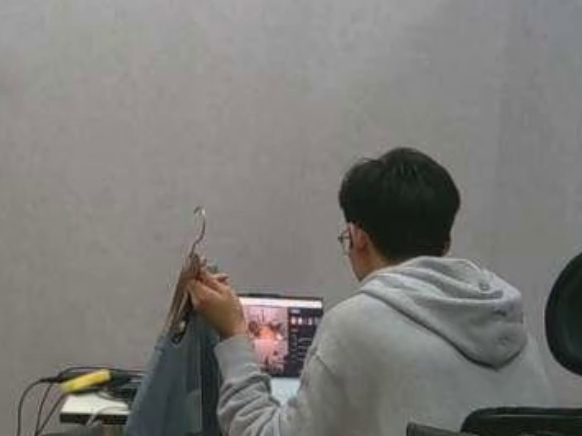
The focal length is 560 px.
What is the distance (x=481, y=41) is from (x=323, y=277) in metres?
0.95

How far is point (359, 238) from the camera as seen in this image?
1033mm

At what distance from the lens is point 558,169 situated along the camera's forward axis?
5.620 feet

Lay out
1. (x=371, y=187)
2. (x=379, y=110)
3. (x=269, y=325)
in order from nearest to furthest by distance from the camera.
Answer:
(x=371, y=187) → (x=269, y=325) → (x=379, y=110)

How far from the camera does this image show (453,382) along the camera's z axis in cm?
81.5

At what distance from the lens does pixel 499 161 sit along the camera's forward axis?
1.98 m

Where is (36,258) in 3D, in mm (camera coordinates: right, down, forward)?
(-756, 118, 1622)

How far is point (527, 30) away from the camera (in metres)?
1.93

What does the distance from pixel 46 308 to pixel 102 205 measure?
35.4 centimetres

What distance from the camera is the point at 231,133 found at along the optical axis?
1.80m

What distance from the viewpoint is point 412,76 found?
195.8 cm

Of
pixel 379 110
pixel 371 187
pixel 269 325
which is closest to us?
pixel 371 187

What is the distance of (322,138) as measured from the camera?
6.118ft

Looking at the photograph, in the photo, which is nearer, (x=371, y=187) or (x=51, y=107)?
(x=371, y=187)

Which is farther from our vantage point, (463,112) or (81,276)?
(463,112)

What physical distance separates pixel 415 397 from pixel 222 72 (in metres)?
1.29

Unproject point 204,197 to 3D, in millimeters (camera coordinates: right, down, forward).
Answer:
(-265, -60, 1739)

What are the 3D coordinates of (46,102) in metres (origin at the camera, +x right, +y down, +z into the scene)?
(-0.728, -0.346, 1.671)

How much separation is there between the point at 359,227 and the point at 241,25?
1.05 metres

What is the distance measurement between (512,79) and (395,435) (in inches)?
59.13

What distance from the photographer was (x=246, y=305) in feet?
5.20

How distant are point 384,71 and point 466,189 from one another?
0.47 meters

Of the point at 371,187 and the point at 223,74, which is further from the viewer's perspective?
the point at 223,74
